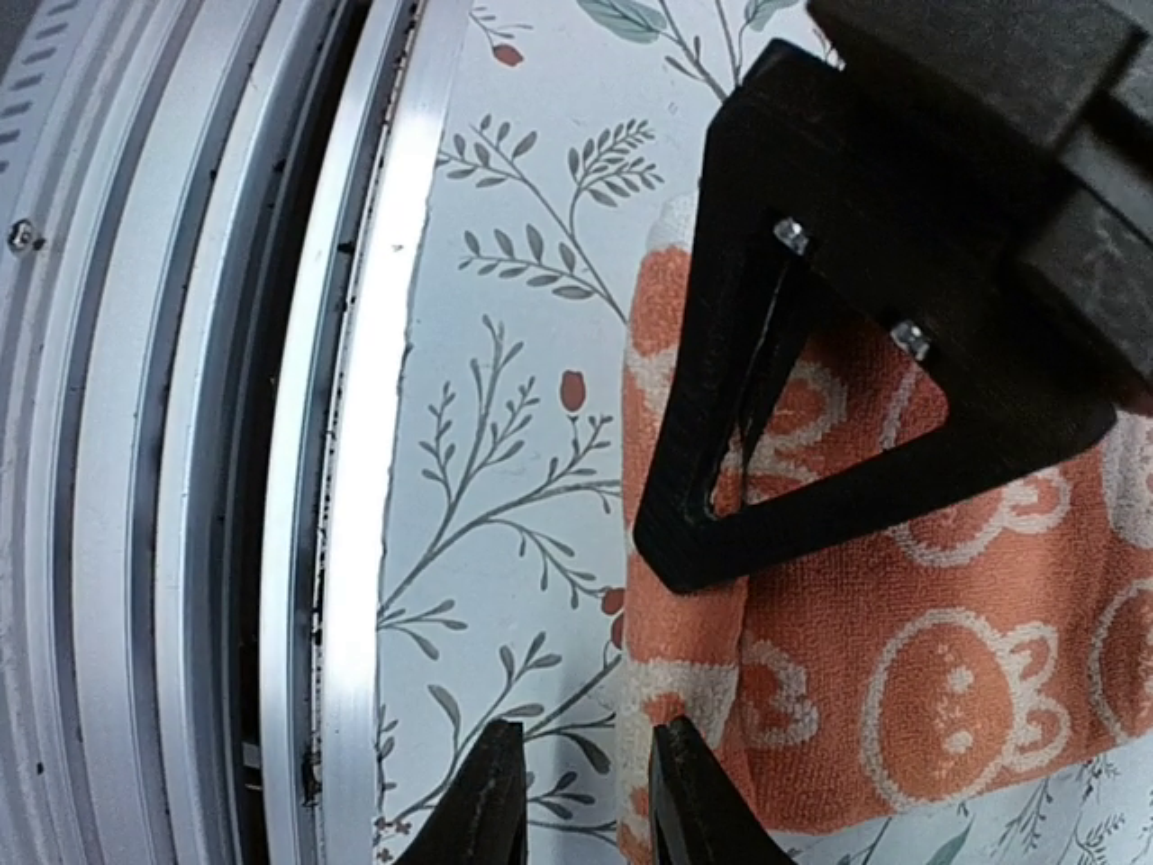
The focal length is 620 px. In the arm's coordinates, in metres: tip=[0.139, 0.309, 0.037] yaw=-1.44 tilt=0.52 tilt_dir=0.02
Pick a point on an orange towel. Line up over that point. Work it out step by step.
Orange towel: at (959, 653)
Spot straight below the gripper: (578, 683)
Gap right in the image ≈ 0.086 m
Gap up in the image ≈ 0.001 m
Image right, in the arm's axes = (cos(yaw), sin(yaw)) = (cos(-1.44), sin(-1.44)) = (0.130, -0.991)
Image up, in the arm's axes = (-sin(yaw), cos(yaw)) = (0.991, 0.130)
Move = gap right · image right + gap up · image up = 0.086 · (0.130, -0.991) + 0.001 · (0.991, 0.130) = (0.012, -0.085) m
Goal = tip + move = (0.139, 0.309) + (0.012, -0.085) = (0.151, 0.224) m
Distance to move = √(0.012² + (-0.085)²) = 0.086 m
Lined up before moving (within 0.02 m)? 0.086 ≥ 0.02, so no
